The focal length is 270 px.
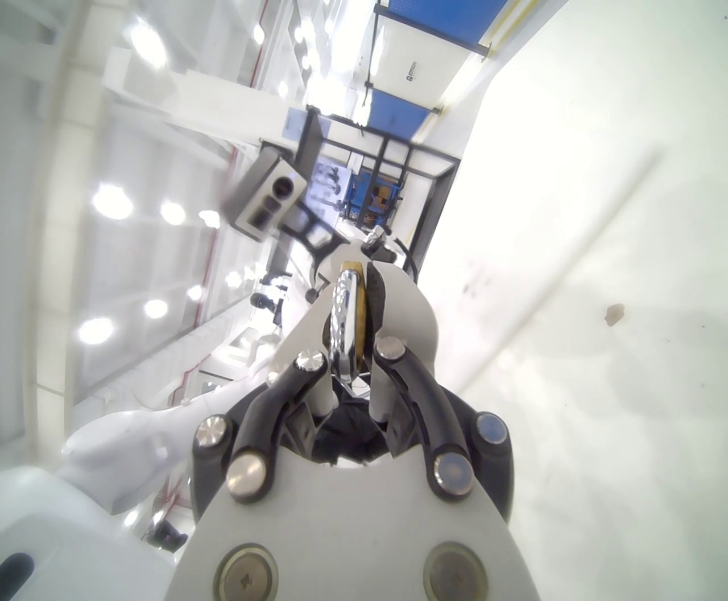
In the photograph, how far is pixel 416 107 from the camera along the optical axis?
3.15 meters

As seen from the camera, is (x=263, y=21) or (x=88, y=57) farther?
(x=263, y=21)

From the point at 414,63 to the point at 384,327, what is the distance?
135.98 inches

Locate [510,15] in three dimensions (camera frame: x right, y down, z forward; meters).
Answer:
(1.259, -2.209, 2.018)

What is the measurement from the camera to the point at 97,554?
21.5 cm

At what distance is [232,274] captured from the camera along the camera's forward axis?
5.73m

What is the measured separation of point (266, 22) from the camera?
13.703ft

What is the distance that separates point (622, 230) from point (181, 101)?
4.42 meters

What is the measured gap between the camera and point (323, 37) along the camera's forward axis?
14.635ft

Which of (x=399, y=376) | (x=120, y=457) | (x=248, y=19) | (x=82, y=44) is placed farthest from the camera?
(x=248, y=19)

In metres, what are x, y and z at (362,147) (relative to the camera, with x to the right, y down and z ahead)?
(0.033, -0.687, 1.326)

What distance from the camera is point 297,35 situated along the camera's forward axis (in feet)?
14.68

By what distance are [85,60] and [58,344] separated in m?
3.10

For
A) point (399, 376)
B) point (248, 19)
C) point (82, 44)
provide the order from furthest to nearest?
point (248, 19) > point (82, 44) > point (399, 376)

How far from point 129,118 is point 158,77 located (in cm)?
59.3

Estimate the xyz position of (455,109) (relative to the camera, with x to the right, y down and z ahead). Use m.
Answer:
(1.030, -1.835, 2.734)

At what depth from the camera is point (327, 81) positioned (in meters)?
4.47

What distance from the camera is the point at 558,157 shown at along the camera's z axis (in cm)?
24.8

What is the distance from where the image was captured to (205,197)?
4669mm

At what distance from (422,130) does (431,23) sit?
1231mm

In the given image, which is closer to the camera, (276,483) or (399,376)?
(276,483)

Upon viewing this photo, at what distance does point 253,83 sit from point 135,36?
1756 mm

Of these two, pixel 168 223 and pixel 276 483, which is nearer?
pixel 276 483
